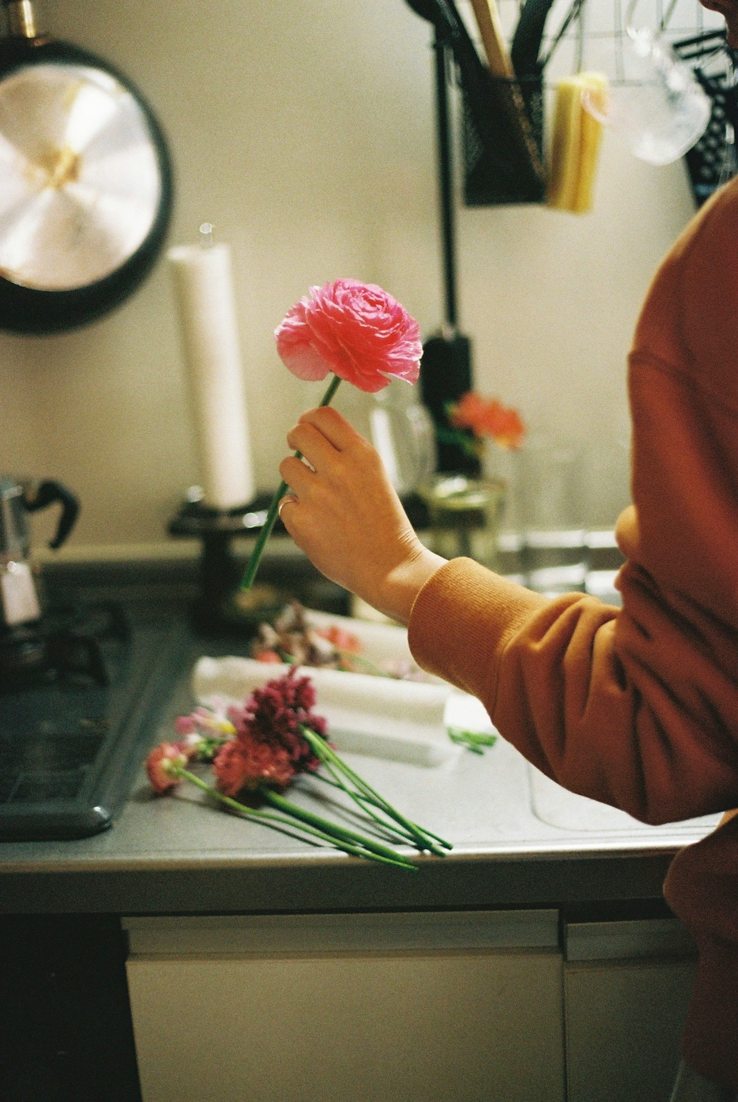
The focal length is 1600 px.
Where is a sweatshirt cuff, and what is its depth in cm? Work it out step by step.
Location: (467, 624)
Edge pixels: (440, 677), (494, 573)
Span in the image = √((494 - 440)² + (677 - 573)²) = 117 px
Physical span ≈ 7.5 cm
Depth = focal length · physical span / span in the image = 1600 · 7.5 / 117 = 102.6 cm
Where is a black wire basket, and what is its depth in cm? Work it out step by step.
Location: (499, 149)
Edge pixels: (494, 204), (517, 80)
Span in the image = √((517 - 494)² + (204 - 80)²) = 126 px
Physical span ≈ 10.9 cm
Depth = focal length · physical span / span in the image = 1600 · 10.9 / 126 = 138.4 cm
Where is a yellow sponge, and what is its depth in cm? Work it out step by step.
Location: (576, 142)
Edge pixels: (567, 209), (584, 73)
Span in the image = √((584 - 567)² + (209 - 73)²) = 137 px
Physical span ≈ 12.0 cm
Depth = focal length · physical span / span in the image = 1600 · 12.0 / 137 = 140.1 cm
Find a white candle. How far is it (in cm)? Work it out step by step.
Location: (214, 373)
Edge pixels: (198, 247), (231, 507)
Span in the image = √((231 - 198)² + (507 - 247)²) = 262 px
Physical span ≈ 23.9 cm
Depth = focal length · physical span / span in the image = 1600 · 23.9 / 262 = 146.0 cm
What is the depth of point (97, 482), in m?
1.605
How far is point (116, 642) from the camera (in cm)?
149.8
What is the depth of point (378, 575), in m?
1.058
